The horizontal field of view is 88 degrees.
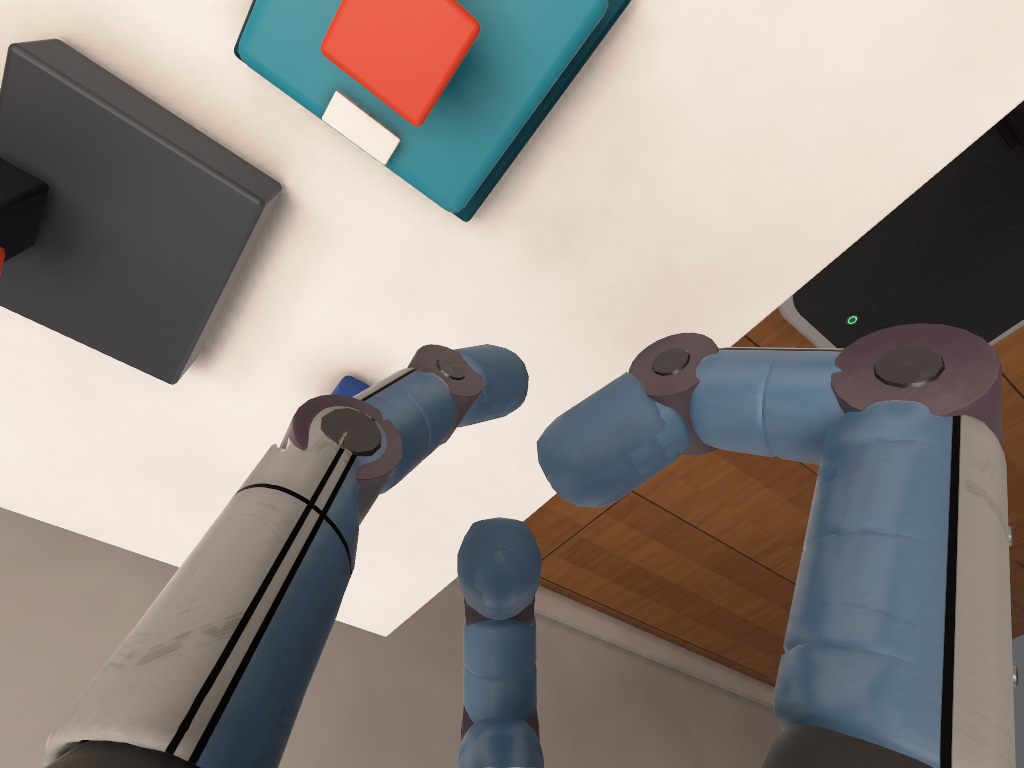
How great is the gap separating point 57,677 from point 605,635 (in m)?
1.609

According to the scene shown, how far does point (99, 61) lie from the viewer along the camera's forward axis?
1.038 ft

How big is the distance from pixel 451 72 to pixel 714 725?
99.20 inches

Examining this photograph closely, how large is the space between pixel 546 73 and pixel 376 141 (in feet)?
0.297

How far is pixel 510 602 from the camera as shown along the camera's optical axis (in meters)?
0.110

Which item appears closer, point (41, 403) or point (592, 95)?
point (592, 95)

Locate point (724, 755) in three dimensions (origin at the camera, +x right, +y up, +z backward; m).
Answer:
(0.804, -1.406, -2.005)

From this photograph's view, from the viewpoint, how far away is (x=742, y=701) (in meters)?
2.304

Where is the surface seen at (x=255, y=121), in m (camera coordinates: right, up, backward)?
(-0.164, 0.167, -0.338)

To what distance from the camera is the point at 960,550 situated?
5.2 centimetres

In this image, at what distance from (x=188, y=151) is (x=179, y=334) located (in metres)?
0.133

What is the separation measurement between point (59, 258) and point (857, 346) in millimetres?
447

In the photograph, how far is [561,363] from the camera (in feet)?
1.496

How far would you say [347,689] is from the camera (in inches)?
51.41

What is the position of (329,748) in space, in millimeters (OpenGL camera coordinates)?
(-413, -824, -1197)

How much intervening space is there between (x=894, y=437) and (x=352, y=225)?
14.76 inches

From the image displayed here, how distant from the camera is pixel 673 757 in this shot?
1.835 metres

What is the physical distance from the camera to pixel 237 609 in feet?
0.180

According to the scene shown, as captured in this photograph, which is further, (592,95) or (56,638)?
(56,638)

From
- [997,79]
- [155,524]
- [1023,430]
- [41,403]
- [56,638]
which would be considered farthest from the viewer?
[1023,430]

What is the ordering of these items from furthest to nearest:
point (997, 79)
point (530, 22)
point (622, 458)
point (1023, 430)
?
1. point (1023, 430)
2. point (997, 79)
3. point (530, 22)
4. point (622, 458)

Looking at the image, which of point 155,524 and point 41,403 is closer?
point 41,403

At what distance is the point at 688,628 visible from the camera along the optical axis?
2.145 metres
